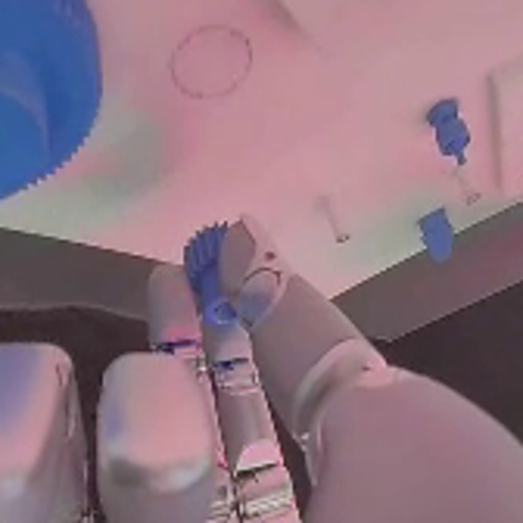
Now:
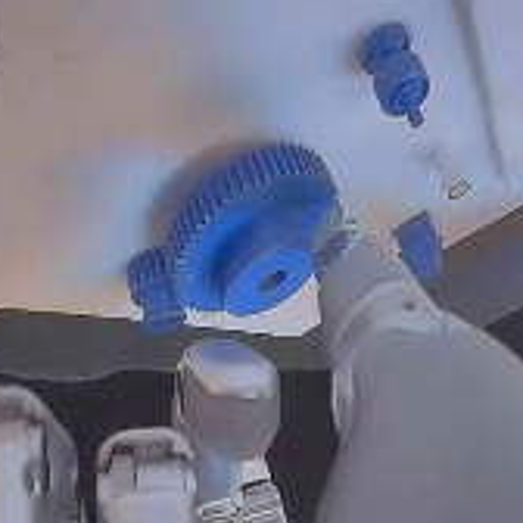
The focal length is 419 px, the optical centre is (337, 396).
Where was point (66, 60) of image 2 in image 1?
[269, 103]
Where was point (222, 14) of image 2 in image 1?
[361, 90]
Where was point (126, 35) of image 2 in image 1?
[307, 95]
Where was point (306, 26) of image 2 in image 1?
[402, 99]
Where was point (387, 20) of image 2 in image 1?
[446, 97]
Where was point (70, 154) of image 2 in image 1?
[242, 156]
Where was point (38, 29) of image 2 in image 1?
[263, 83]
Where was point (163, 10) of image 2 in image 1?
[332, 85]
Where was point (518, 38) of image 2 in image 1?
[522, 110]
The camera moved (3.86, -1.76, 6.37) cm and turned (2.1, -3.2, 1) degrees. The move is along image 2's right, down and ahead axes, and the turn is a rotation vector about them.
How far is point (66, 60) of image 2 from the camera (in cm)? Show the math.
In image 1: (269, 103)
Lens distortion: too large to triangulate
Depth by eye ≈ 6.5 cm
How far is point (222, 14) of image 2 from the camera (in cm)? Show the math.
In image 1: (361, 90)
Lens distortion: too large to triangulate
Depth by eye ≈ 7.3 cm
